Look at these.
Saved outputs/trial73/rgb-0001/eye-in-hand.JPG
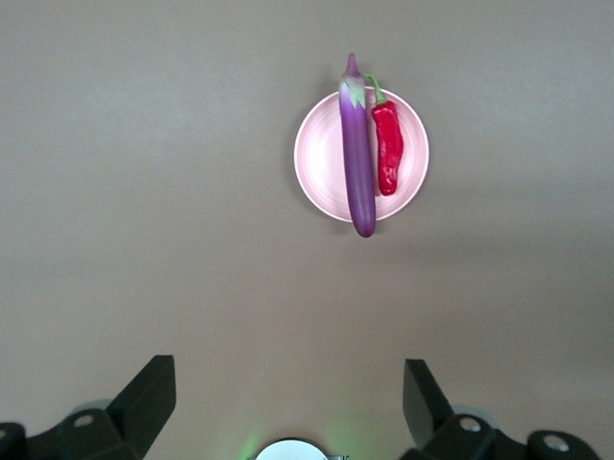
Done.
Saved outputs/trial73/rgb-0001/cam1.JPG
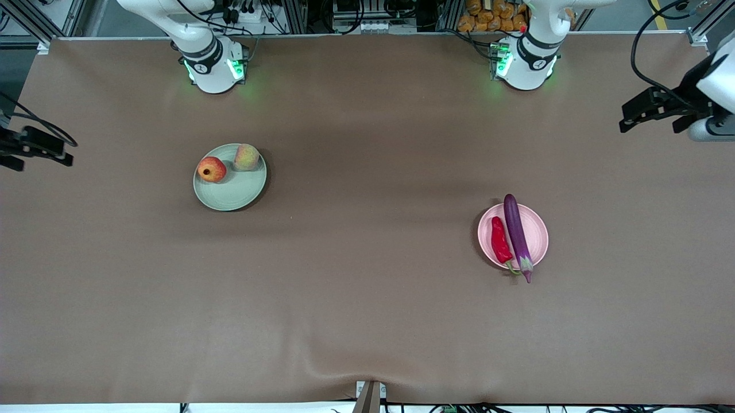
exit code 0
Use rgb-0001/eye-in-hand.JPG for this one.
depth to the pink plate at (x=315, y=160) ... 59.1 cm
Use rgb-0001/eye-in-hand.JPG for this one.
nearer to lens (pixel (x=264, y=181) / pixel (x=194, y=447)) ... Pixel (x=264, y=181)
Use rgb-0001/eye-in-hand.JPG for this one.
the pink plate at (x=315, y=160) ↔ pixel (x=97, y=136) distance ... 33.6 cm
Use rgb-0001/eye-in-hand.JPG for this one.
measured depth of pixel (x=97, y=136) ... 59.9 cm
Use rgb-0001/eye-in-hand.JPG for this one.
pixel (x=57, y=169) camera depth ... 61.1 cm
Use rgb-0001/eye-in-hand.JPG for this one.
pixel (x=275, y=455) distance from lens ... 70.5 cm
